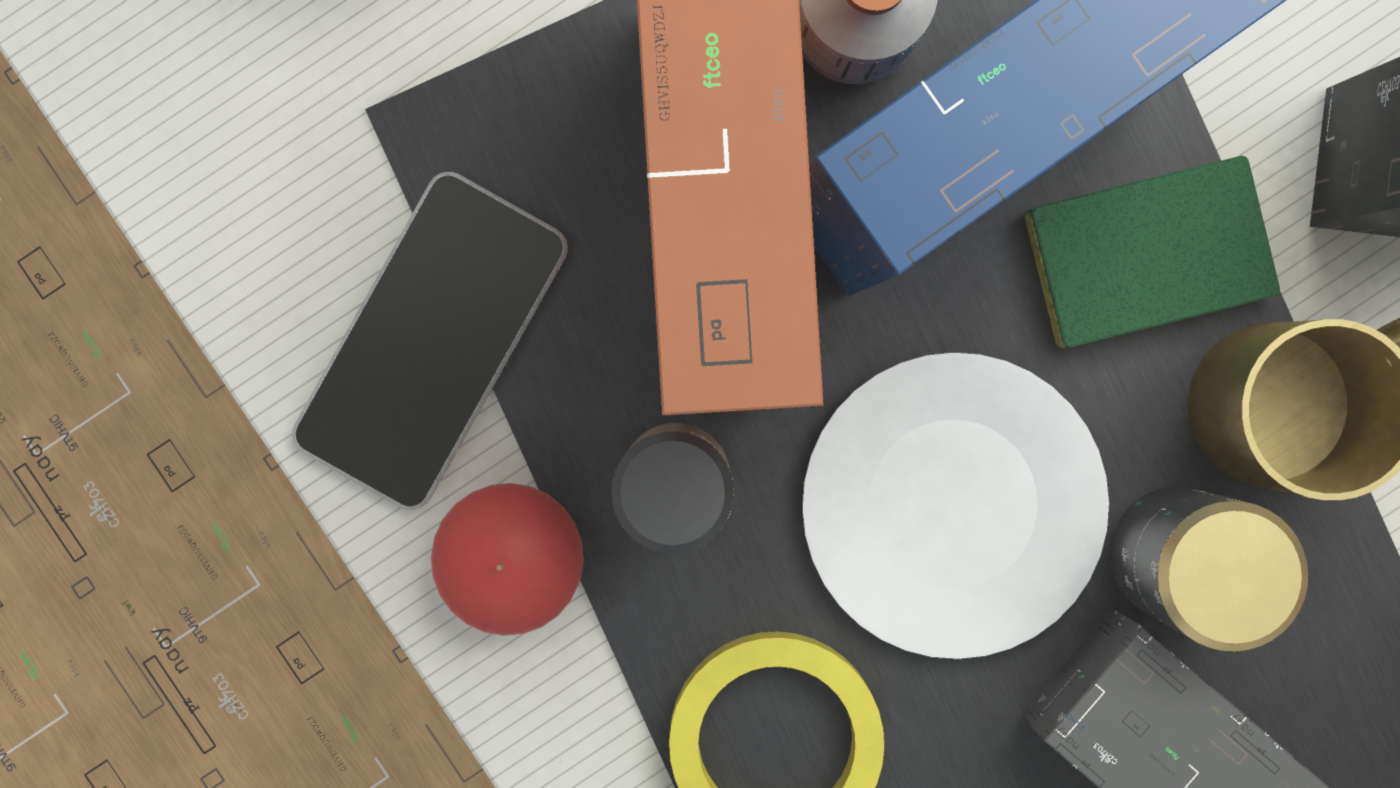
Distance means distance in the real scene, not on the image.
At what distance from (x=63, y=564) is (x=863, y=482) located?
1061 millimetres

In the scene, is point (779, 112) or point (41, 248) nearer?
point (779, 112)

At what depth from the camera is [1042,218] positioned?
1059mm

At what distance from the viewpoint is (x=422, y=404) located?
1.080 metres

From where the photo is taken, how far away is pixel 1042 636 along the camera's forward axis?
1.090 metres

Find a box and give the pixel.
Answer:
(730, 205)

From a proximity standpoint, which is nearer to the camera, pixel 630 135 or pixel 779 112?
pixel 779 112

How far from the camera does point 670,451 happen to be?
37.58 inches

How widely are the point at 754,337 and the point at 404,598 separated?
39.1cm

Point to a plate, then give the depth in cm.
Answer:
(955, 505), 108.5 cm

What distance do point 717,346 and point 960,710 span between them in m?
0.393

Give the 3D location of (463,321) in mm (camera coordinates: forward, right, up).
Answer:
(1079, -115, 35)

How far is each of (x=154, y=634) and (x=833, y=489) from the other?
3.351ft

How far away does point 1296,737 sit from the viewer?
1091mm

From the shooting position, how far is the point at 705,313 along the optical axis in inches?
29.88

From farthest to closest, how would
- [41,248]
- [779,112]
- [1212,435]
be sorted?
1. [41,248]
2. [1212,435]
3. [779,112]

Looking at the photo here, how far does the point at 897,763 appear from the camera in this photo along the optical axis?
109.1cm

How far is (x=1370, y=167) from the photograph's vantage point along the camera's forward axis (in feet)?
3.274

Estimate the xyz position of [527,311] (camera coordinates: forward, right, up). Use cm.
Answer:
(107.9, -8.4, 4.0)
